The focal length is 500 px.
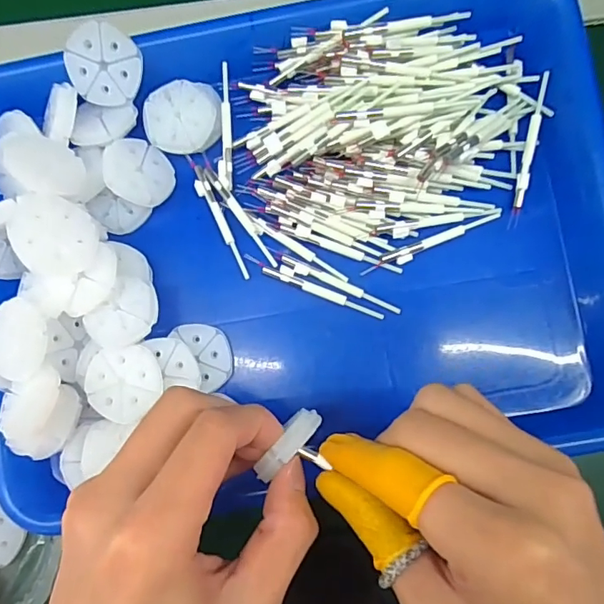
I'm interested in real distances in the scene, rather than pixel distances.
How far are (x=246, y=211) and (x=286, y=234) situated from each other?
26 millimetres

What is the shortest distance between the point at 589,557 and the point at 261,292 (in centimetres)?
18.6

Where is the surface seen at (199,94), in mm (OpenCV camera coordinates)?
(-56, -111, 279)

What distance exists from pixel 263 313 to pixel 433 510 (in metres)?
0.147

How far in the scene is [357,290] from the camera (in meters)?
0.272

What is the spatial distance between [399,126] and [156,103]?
0.130 m

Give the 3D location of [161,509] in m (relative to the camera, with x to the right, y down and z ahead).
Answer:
(-0.045, 0.066, 0.151)

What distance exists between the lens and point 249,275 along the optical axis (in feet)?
0.901

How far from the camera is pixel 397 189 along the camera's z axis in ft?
0.883

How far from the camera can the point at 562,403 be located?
262 millimetres

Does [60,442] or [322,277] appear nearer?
[60,442]

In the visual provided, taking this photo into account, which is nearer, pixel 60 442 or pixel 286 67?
pixel 60 442

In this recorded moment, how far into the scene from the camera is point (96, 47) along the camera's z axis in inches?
10.31

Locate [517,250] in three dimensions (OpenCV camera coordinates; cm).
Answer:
(11.6, -2.7, 28.0)

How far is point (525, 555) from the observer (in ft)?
0.448

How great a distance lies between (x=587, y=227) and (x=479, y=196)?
5.5 centimetres

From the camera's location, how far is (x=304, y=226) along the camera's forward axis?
0.272 meters

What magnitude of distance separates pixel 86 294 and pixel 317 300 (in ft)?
0.388

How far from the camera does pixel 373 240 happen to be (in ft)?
0.898

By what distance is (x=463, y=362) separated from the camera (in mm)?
270
